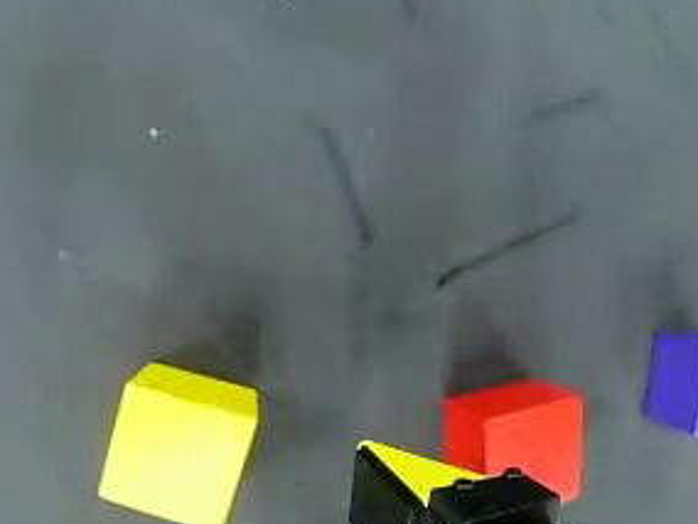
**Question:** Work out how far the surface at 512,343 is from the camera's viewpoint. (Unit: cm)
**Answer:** About 15.2 cm

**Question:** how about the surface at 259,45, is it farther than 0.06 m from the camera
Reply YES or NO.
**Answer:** YES

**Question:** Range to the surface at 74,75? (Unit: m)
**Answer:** About 0.135 m

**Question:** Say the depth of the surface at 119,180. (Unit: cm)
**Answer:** About 13.6 cm

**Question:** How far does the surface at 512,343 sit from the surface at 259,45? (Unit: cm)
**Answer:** About 11.6 cm

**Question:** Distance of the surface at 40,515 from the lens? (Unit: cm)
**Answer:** About 12.6 cm

